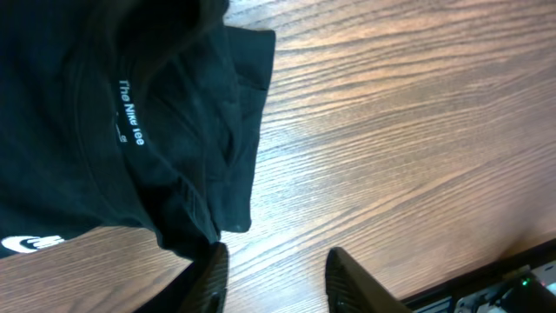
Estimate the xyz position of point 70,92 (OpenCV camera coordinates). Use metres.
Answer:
(-0.115, -0.036, 0.155)

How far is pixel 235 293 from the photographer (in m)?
0.29

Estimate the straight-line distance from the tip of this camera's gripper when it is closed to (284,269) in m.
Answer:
0.21

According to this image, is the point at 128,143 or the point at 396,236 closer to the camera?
the point at 128,143

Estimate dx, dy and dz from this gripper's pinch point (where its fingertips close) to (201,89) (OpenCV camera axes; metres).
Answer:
(-0.045, -0.074, 0.073)

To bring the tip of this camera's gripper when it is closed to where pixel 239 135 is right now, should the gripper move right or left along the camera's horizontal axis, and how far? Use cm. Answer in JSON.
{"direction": "left", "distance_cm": 2.6}

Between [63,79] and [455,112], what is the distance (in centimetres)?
29.3

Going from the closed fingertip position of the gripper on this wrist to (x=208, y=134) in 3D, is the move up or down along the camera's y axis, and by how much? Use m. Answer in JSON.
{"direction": "up", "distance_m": 0.048}

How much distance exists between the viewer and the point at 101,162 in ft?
0.55

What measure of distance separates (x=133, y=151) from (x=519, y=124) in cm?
35.1

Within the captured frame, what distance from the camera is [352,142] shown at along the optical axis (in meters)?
0.24

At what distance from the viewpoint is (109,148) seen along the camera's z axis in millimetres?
167

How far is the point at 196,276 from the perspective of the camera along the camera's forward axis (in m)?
0.07

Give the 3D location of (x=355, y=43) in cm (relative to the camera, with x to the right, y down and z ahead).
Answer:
(5.3, -7.9, 19.5)

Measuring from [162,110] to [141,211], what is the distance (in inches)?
2.68

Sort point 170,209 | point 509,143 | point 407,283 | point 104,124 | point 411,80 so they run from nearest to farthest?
point 104,124
point 170,209
point 411,80
point 509,143
point 407,283

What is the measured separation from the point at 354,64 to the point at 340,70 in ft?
0.04

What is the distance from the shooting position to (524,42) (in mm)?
233

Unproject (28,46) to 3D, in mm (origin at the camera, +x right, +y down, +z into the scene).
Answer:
(-130, -57, 145)

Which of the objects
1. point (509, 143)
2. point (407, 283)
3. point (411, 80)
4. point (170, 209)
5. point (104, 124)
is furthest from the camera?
point (407, 283)

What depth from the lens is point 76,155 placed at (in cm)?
16.7

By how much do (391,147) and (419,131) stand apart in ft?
0.09

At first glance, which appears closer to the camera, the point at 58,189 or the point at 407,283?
the point at 58,189

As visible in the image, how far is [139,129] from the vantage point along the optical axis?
0.16m

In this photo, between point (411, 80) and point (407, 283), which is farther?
point (407, 283)

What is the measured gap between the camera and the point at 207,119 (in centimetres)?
17.6

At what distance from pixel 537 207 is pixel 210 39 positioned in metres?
0.46
